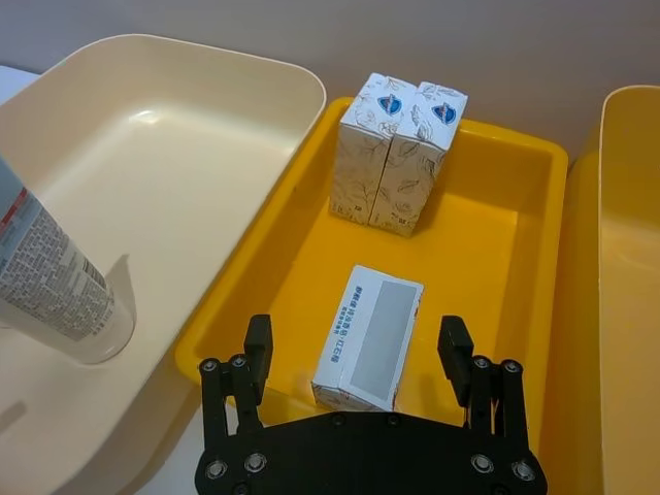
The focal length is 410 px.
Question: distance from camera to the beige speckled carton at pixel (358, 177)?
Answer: Around 29.1 centimetres

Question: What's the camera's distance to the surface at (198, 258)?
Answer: Around 32.7 centimetres

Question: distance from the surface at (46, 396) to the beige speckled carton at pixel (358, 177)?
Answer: Around 25.8 centimetres

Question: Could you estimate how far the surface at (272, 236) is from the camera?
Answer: Around 26.1 centimetres

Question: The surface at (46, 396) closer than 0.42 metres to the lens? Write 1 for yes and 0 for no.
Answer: 1

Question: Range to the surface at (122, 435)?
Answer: Around 19.2 centimetres

